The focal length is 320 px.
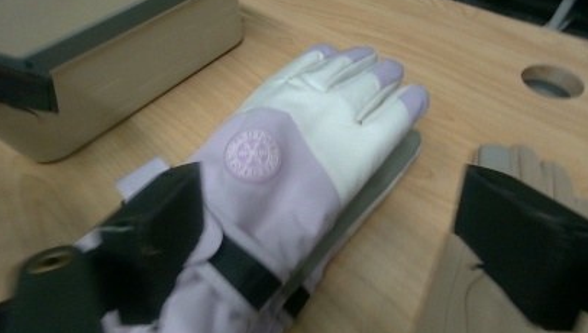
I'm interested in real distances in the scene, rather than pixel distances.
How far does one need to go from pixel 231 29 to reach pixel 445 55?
0.224 m

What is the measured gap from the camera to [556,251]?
0.060 metres

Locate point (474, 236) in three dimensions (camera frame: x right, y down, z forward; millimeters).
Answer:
(48, 19, 83)

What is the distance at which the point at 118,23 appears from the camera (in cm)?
24.0

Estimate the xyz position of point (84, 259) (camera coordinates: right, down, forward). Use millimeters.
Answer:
(-39, 17, 58)

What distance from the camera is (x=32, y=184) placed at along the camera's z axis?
25.5cm

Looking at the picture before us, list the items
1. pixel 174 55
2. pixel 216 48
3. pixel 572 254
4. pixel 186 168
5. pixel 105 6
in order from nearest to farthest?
pixel 572 254, pixel 186 168, pixel 174 55, pixel 216 48, pixel 105 6

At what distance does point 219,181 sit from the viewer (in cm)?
15.3

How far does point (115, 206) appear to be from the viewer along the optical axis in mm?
237

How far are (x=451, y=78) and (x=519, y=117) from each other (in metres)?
0.069

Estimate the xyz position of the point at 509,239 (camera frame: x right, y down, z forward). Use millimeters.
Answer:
(50, 17, 71)

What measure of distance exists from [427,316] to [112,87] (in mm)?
289

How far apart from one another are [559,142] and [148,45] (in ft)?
1.134

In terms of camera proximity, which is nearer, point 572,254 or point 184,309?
point 572,254

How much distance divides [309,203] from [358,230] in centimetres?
7.5

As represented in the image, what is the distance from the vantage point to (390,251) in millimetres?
201

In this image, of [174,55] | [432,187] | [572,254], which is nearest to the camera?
[572,254]

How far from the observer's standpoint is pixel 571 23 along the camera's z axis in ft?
4.173

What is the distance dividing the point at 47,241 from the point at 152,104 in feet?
0.471

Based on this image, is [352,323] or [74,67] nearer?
[352,323]

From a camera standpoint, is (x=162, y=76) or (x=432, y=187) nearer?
(x=432, y=187)

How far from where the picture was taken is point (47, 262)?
5.8cm

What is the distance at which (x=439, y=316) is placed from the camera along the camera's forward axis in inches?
6.91
